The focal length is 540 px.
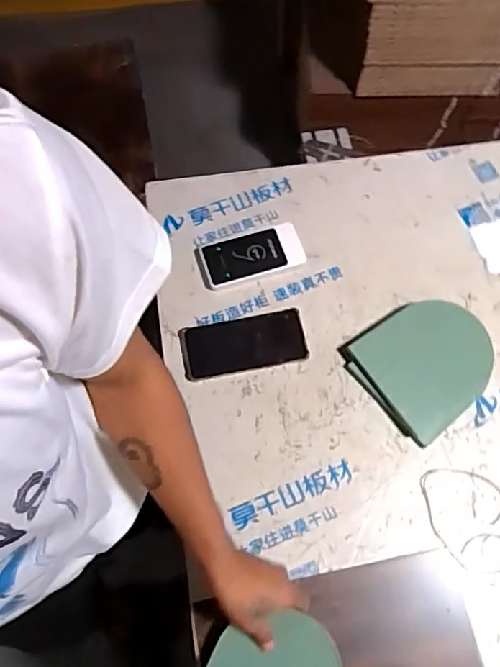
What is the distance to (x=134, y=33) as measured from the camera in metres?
1.85

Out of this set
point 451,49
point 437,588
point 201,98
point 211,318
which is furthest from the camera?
point 201,98

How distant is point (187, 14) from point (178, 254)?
4.765 ft

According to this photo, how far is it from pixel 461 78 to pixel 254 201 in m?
0.75

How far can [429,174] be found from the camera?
2.763 feet

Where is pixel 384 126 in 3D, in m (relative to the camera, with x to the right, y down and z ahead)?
(0.347, -0.533, 1.403)

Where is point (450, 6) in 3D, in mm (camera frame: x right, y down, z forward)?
(392, -641, 1071)

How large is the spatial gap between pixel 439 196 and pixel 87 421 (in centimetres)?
62.3

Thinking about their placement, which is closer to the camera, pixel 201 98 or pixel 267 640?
pixel 267 640

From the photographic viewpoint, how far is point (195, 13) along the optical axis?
1.85 m

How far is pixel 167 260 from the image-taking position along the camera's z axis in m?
0.37

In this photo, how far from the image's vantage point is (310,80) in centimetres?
132.0

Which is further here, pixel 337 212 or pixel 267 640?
pixel 337 212

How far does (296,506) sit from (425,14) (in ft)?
3.25

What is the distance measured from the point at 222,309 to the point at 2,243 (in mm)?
550

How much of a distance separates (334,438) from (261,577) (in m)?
0.21

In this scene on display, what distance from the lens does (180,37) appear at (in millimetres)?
1843

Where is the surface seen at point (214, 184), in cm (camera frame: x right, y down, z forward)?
(-5.4, -22.7, 82.5)

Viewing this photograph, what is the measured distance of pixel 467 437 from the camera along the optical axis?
0.71 metres

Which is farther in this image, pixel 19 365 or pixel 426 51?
pixel 426 51

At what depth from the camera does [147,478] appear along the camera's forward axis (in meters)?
0.50

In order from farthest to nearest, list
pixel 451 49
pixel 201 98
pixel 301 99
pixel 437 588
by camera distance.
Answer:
1. pixel 201 98
2. pixel 301 99
3. pixel 451 49
4. pixel 437 588

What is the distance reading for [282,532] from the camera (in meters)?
0.66
